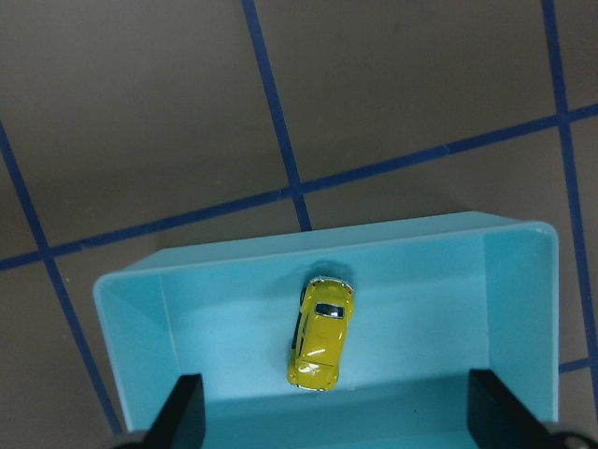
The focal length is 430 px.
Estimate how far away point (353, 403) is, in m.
0.41
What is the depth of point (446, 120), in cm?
36.3
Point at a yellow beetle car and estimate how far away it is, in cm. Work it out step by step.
Position in the image: (327, 296)
Edges: (310, 389), (332, 277)
Size in pixels = √((332 − 310)² + (389 − 277)²) = 114 px
True size ≈ 10.0 cm
Depth = focal length × true size ÷ size in pixels = 430 × 10.0 ÷ 114 = 37.7 cm
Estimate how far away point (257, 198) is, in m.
0.38
